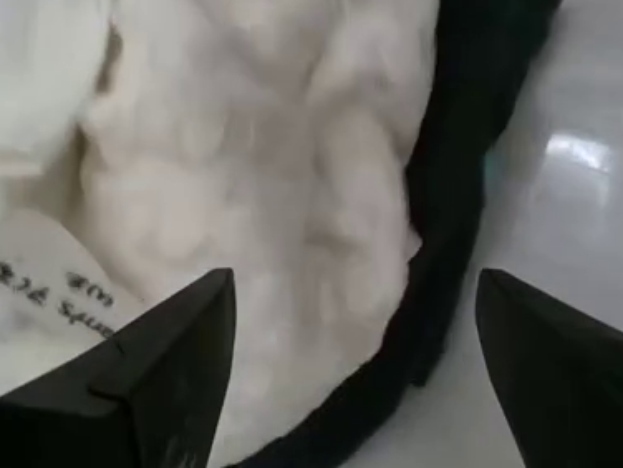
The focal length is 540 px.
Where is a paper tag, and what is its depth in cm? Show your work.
Pixel: (35, 269)
Opposite edges: (36, 319), (78, 242)
Size in pixels = sqrt((78 - 36)^2 + (319 - 242)^2) = 88 px
Real size ≈ 2.8 cm
Depth = focal length * real size / size in pixels = 540 * 2.8 / 88 = 17.2 cm
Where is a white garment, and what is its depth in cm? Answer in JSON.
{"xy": [249, 123], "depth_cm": 17.7}
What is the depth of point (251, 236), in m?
0.171
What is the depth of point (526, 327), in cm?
8.6
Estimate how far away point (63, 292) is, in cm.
17.1
